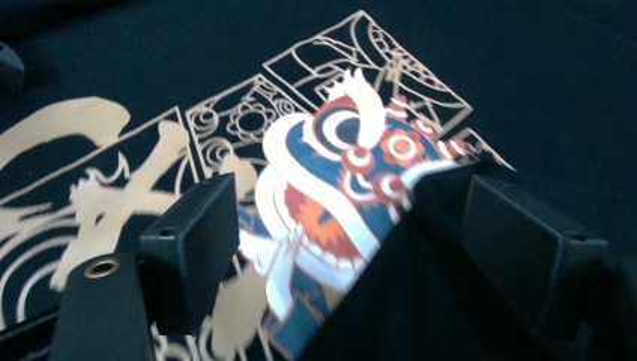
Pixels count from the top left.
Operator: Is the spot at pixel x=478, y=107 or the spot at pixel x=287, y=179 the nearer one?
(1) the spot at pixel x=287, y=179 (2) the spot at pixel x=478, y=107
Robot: 1
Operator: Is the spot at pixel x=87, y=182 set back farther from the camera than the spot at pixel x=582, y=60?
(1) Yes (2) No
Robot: 2
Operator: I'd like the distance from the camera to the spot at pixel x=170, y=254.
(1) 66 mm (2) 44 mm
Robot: 1
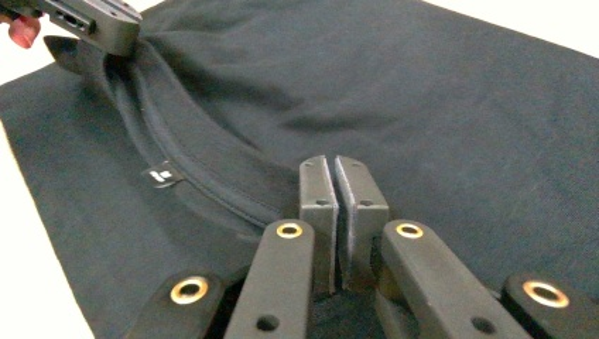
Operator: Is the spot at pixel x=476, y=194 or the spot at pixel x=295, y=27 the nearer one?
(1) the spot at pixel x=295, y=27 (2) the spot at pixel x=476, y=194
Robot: 2
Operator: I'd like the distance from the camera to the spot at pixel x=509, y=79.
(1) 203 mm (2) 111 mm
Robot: 1
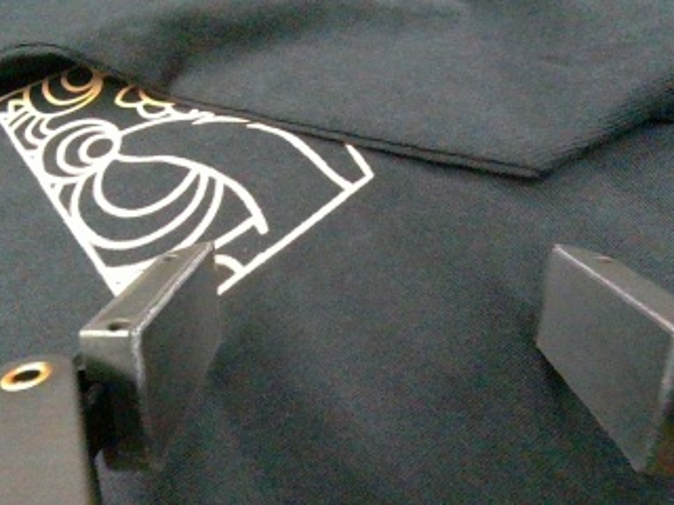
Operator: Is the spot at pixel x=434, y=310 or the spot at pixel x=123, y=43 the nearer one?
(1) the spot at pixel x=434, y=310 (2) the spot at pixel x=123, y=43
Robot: 1
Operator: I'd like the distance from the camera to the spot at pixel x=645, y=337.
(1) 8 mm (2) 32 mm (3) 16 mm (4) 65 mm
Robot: 4
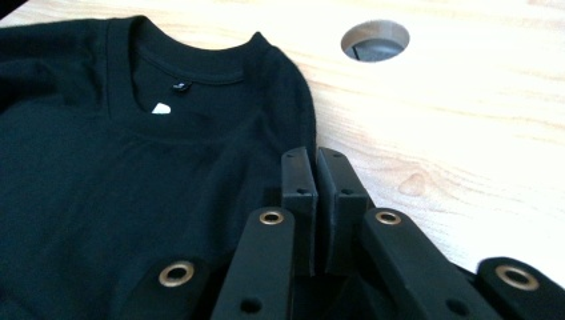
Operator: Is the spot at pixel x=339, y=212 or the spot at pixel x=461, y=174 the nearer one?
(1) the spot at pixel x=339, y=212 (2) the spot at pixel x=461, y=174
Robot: 1
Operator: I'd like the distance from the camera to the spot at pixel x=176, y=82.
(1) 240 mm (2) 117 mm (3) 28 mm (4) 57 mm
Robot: 1
